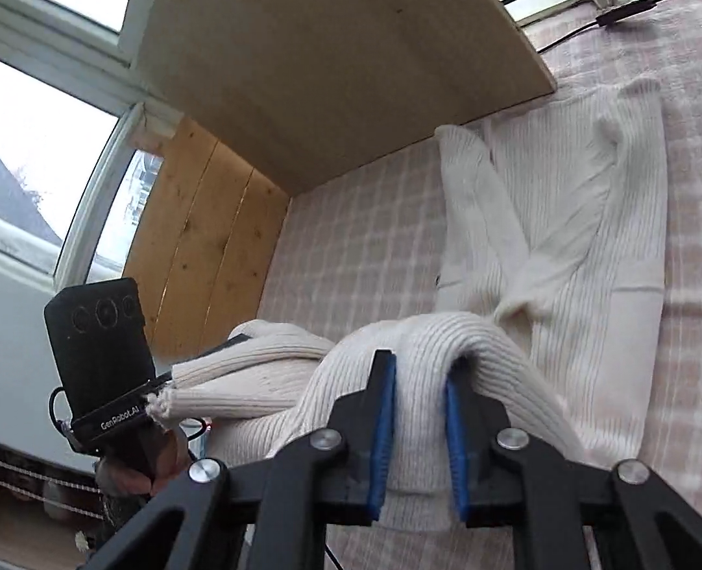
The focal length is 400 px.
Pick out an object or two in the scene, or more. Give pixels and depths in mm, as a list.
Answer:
- wooden board (321, 20): 334 mm
- cream ribbed knit garment (600, 214): 232 mm

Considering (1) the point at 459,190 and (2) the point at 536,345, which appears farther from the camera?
(1) the point at 459,190

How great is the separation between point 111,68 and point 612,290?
33.07 inches

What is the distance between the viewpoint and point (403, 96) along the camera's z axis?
38.9 cm

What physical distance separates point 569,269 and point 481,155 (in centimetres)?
13.1

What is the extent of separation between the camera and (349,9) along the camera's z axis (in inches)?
12.21

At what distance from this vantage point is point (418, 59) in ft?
1.10

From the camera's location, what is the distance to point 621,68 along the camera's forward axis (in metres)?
0.24

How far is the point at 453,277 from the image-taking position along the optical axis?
321 millimetres

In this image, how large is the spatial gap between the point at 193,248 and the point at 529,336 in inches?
23.58

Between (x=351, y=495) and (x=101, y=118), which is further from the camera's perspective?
(x=101, y=118)

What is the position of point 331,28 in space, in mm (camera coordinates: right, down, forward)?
(-29, -253, 338)

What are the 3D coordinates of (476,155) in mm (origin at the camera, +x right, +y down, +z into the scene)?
(106, -111, 317)

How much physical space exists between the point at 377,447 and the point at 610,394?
0.18 m

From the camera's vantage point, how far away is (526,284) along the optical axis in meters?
0.25

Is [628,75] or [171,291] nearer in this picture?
[628,75]

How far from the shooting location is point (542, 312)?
235mm

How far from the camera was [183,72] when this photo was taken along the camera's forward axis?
50.1cm
